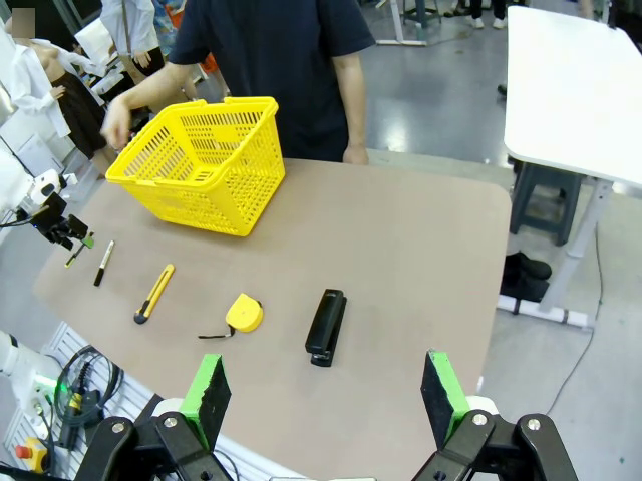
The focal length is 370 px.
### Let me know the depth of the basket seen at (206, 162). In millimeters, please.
Depth: 905 millimeters.

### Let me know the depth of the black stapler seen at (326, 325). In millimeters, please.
Depth: 528 millimeters.

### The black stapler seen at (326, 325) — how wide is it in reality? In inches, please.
Probably around 1.6 inches.

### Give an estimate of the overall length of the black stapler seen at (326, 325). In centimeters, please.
I'd say 11.7 centimeters.

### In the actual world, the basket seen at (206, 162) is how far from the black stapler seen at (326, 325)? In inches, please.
I get 23.4 inches.

